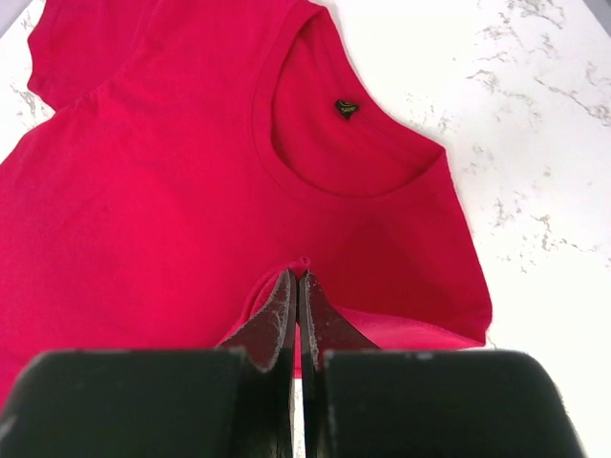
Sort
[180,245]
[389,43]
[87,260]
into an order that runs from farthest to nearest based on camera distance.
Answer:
1. [87,260]
2. [180,245]
3. [389,43]

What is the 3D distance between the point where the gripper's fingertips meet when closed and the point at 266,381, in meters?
0.105

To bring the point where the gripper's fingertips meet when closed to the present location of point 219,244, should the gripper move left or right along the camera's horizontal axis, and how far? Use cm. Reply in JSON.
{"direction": "left", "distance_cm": 7.3}

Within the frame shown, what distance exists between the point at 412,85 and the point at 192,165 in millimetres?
198

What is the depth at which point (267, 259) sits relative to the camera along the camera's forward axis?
31.6 centimetres

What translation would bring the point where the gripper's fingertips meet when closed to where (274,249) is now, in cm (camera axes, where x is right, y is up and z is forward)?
(-2.3, 0.4, 16.4)

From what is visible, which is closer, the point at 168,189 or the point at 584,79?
the point at 584,79

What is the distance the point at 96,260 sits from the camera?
380 millimetres

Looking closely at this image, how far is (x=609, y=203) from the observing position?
0.778ft

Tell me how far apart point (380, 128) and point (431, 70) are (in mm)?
54

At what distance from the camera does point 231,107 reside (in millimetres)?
321

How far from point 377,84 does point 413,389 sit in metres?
0.283

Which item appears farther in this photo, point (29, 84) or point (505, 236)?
point (29, 84)

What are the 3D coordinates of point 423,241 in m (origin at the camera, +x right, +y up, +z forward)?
(0.087, -0.009, 0.270)

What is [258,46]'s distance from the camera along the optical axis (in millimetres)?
309

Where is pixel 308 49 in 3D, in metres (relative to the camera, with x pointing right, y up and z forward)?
(0.004, 0.143, 0.293)

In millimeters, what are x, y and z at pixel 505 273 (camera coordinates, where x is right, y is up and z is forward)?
(141, -30, 259)

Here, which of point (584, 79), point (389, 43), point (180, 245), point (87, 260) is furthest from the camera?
point (87, 260)

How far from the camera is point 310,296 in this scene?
115 millimetres

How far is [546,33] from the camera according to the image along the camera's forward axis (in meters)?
0.244

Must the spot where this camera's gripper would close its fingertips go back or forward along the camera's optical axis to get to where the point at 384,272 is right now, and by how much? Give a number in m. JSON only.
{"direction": "forward", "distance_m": 0.134}

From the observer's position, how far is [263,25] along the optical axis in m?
0.306

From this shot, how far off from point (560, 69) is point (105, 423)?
1.007 ft

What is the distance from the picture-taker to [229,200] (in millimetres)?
325

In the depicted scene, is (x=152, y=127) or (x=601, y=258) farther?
(x=152, y=127)

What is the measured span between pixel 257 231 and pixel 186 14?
8.03 inches

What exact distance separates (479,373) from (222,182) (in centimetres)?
31.1
